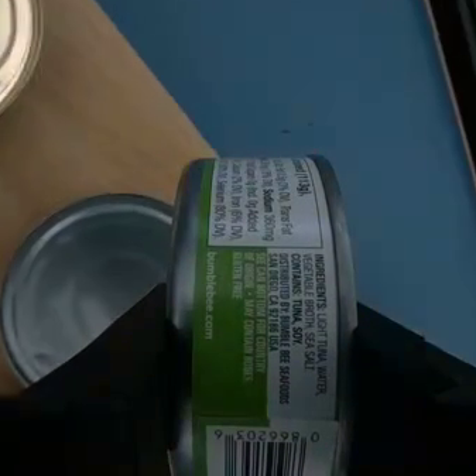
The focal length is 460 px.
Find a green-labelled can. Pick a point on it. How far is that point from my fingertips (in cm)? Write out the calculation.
Where the fingertips would meet: pixel (248, 302), depth ≈ 10.9 cm
Green-labelled can: pixel (264, 307), depth ≈ 7.9 cm
Forward = object depth - fingertip depth = 7.9 - 10.9 = -3.0 cm
Right of the fingertips ≈ 0.0 cm
Down from the fingertips ≈ -0.4 cm
Straight-line distance = √(forward² + right² + down²) = √((-3.0)² + 0.0² + (-0.4)²) = 3.0 cm
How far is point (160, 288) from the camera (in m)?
0.100
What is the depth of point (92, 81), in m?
0.190
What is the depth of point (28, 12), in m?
0.141
